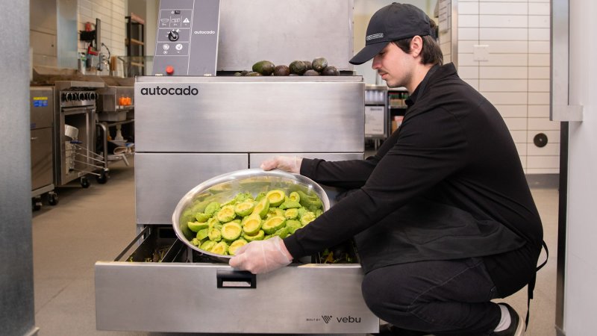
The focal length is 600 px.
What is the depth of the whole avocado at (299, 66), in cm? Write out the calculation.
Endpoints: (288, 67), (308, 67)
Physical size ≈ 8.2 cm
Apparent size = 308 − 288 = 20 px
Depth = focal length × physical size / apparent size = 600 × 8.2 / 20 = 246.0 cm
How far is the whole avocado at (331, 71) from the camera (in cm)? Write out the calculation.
Endpoints: (321, 72), (339, 72)
Physical size ≈ 7.0 cm
Apparent size = 339 − 321 = 18 px
Depth = focal length × physical size / apparent size = 600 × 7.0 / 18 = 233.3 cm
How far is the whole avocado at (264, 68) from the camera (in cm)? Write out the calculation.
Endpoints: (251, 67), (274, 67)
Physical size ≈ 9.2 cm
Apparent size = 274 − 251 = 23 px
Depth = focal length × physical size / apparent size = 600 × 9.2 / 23 = 240.0 cm
